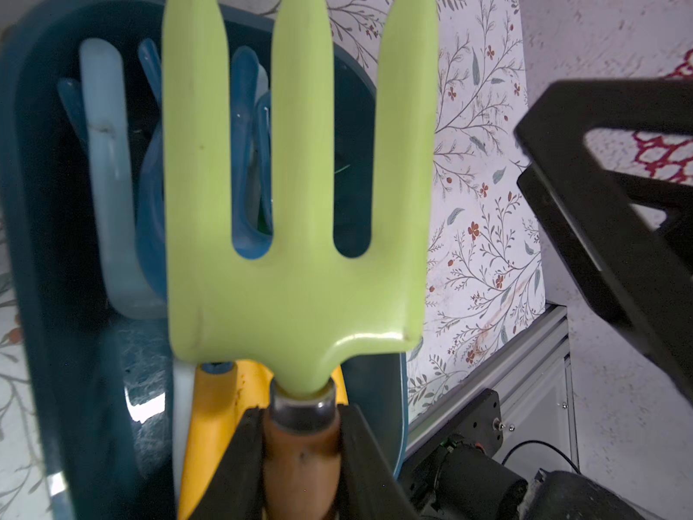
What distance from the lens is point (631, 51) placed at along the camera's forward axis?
0.38 m

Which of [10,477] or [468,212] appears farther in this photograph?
[468,212]

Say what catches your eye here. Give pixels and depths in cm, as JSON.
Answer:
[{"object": "rake", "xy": [295, 269], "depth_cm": 6.7}, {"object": "dark teal storage box", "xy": [26, 226], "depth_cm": 7.3}]

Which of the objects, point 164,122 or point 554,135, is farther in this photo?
point 554,135

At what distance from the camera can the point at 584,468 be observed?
54.7cm

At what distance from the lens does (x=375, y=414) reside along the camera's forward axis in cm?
19.6

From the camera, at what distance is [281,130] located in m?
0.07

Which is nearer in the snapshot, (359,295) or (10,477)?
(359,295)

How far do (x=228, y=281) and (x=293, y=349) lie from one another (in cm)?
2.1

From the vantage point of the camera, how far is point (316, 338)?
6.8cm

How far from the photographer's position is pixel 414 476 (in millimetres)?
276

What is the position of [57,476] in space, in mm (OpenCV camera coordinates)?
(-90, 63, 79)

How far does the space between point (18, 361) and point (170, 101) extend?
15.0 centimetres

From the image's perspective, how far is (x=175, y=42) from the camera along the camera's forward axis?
0.06 metres

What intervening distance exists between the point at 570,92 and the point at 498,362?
363mm

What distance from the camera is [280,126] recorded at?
0.07 m

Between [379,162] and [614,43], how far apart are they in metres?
0.48

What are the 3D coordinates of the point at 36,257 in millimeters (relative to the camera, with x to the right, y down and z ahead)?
(-95, -1, 77)
